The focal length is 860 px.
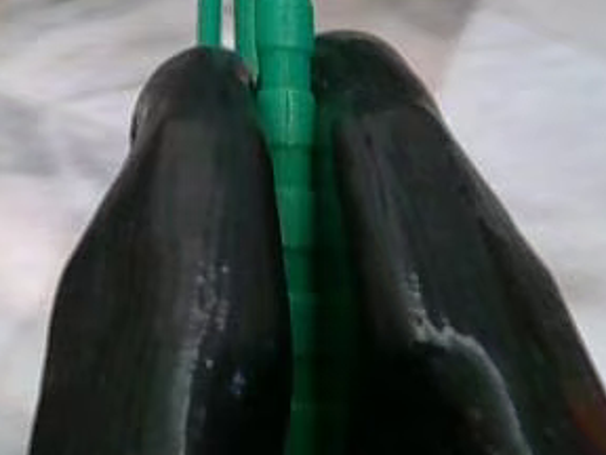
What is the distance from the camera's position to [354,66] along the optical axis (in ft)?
0.27

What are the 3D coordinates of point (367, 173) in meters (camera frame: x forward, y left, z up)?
(0.069, -0.005, 0.004)

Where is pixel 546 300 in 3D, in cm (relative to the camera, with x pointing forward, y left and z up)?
(6.8, -1.8, -0.5)

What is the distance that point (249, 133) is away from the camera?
0.234ft

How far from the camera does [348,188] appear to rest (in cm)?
6.9

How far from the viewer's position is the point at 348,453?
0.228 feet

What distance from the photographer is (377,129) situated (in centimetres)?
7.2

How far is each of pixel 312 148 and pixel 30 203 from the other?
892 mm

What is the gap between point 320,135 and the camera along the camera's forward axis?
79 mm

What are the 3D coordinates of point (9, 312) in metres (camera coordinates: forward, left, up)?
(0.846, 0.299, -0.088)

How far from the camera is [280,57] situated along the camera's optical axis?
84 mm

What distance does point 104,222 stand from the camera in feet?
0.22

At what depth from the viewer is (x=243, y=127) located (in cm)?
7.1

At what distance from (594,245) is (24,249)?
0.58 metres
